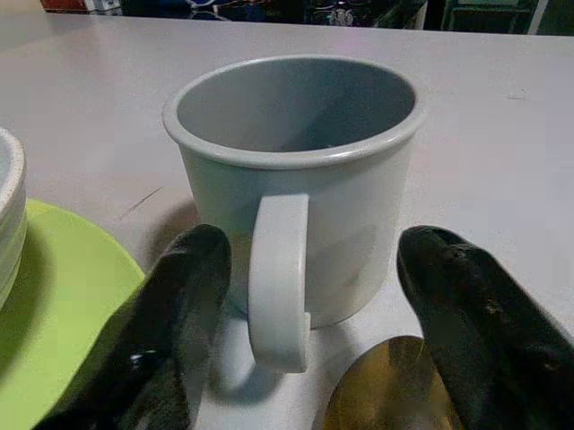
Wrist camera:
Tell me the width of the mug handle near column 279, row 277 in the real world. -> 1.2 cm
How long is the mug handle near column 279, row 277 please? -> 4.4 cm
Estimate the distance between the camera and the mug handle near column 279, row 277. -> 8.2 cm
